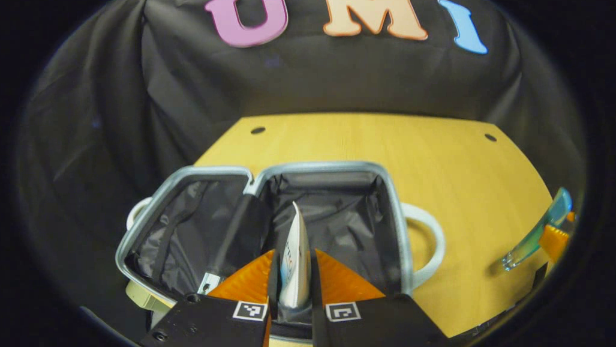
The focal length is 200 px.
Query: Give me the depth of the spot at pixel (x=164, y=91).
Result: Somewhere near 59.1 cm.
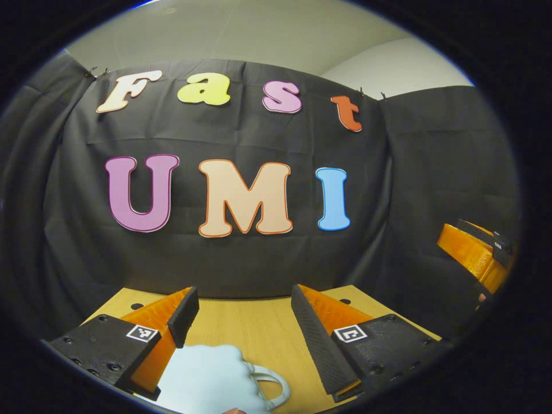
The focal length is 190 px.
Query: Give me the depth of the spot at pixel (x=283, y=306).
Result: Somewhere near 59.9 cm.
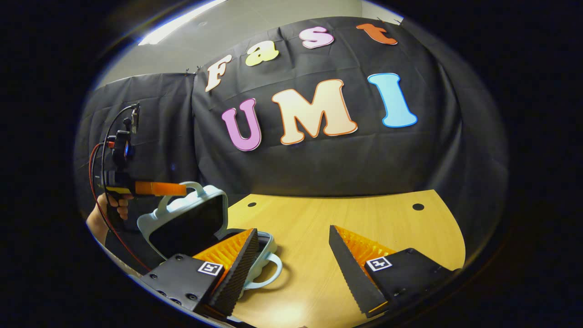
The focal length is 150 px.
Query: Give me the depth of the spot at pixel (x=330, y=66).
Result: Somewhere near 53.5 cm.
